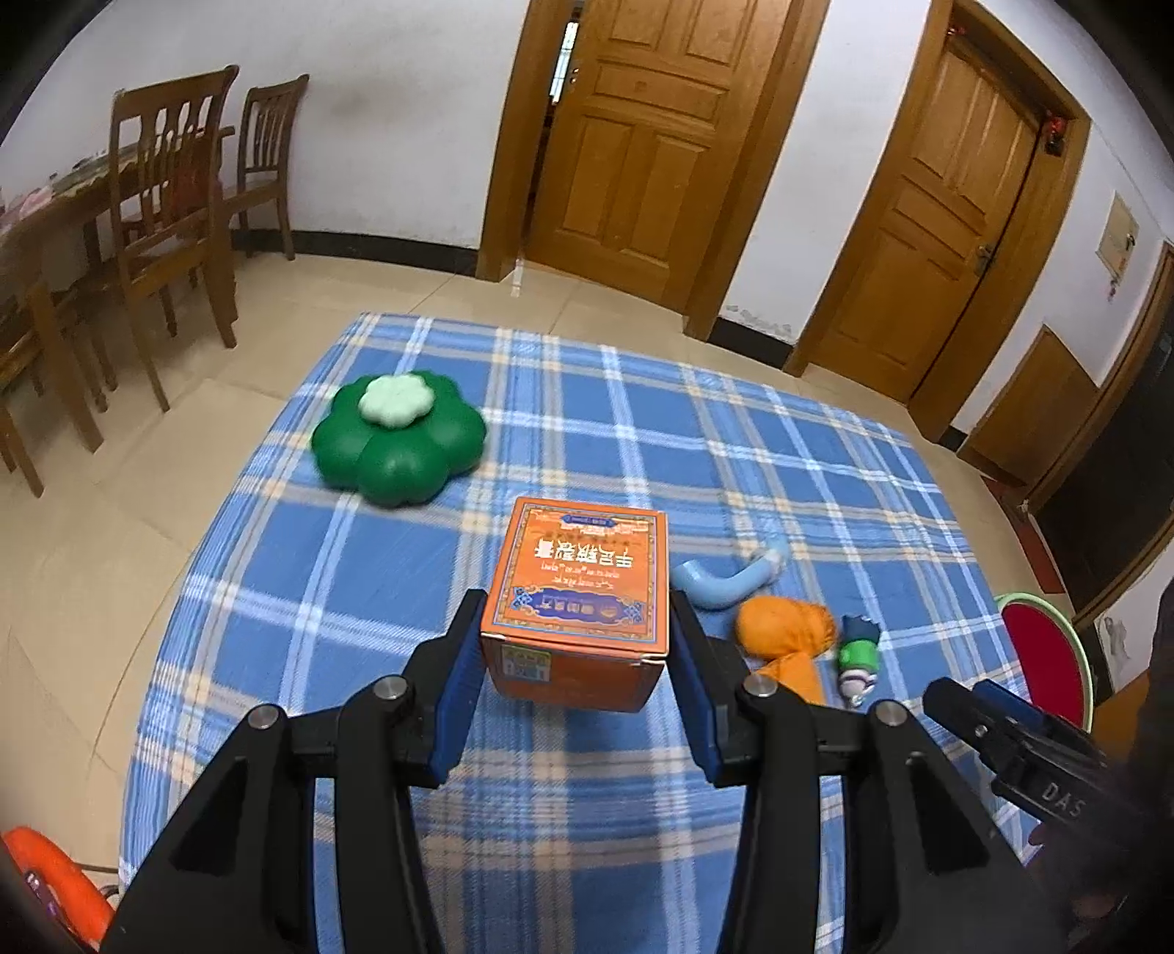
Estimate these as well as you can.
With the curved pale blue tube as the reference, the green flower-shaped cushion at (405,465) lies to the left in the picture.
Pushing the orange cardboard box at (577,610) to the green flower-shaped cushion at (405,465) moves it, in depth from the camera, farther
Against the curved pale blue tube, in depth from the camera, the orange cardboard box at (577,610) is closer.
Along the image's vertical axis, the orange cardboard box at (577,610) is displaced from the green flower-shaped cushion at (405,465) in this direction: down.
